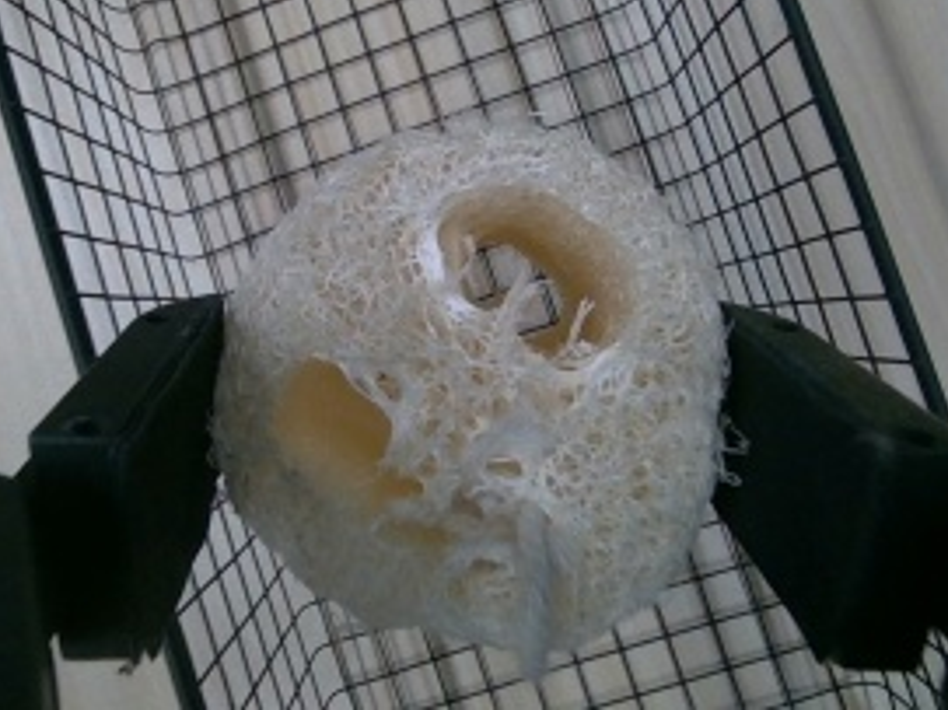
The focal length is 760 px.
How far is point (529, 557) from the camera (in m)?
0.08
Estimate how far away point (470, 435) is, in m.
0.08
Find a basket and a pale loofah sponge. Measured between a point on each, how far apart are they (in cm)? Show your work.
Basket: pixel (239, 19), depth ~ 22.8 cm
Pale loofah sponge: pixel (470, 463), depth ~ 7.8 cm
Difference across the image ~ 11.2 cm
Depth difference = 22.8 - 7.8 = 15.0 cm
Total distance = sqrt(difference across the image**2 + depth difference**2) = sqrt(11.2**2 + 15.0**2) = 18.7 cm
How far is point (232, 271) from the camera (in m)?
0.23
